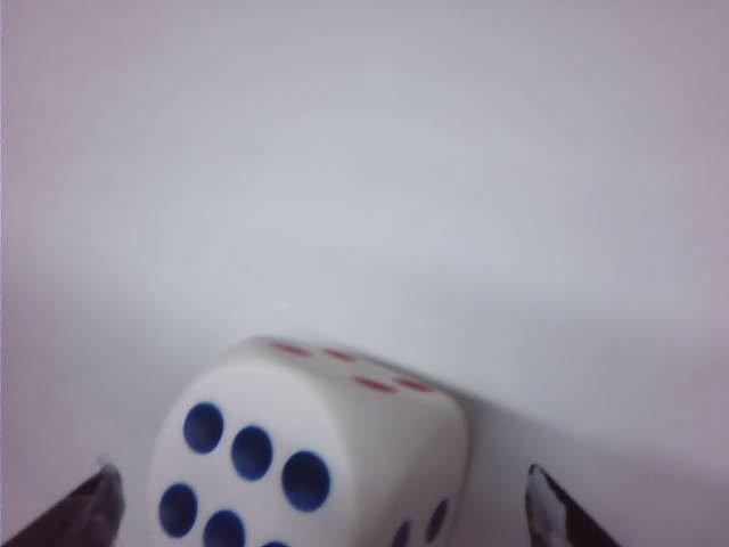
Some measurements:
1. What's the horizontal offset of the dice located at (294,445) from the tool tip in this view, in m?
Left 0.014 m.
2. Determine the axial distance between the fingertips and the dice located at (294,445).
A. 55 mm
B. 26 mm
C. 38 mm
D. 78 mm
C.
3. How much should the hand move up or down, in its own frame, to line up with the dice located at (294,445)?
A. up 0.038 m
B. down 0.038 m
B.
